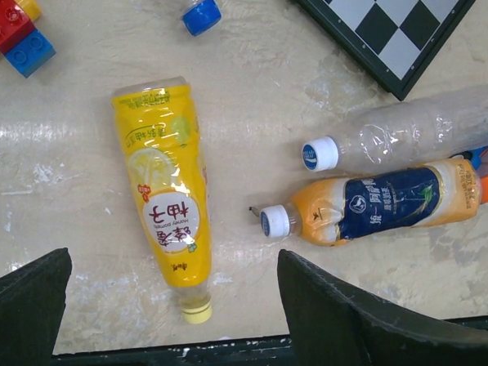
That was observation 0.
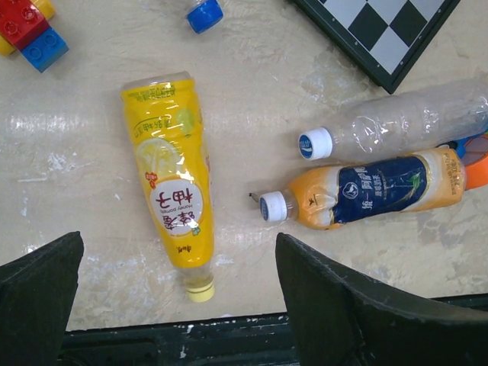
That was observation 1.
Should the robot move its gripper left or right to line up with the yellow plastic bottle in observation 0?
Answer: left
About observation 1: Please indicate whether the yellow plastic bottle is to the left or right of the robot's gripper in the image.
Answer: left
